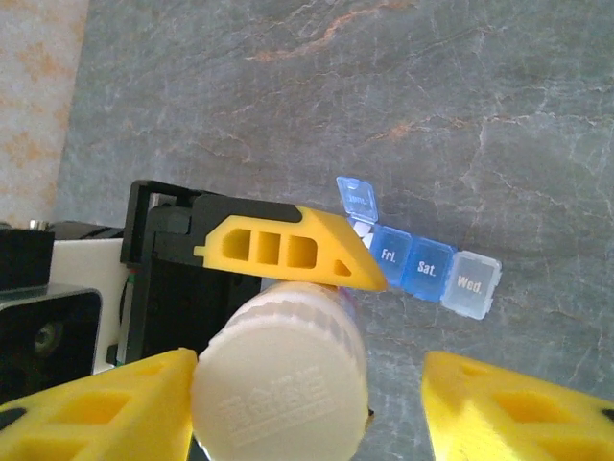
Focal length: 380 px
- Where does the pill organizer at (x=437, y=273) sit, left or right, with respect to the gripper?
- right
- What distance along the pointing axis separates the jaws from the pill organizer at (x=437, y=273), in metres? No need to be exact.
- roughly 0.14 metres
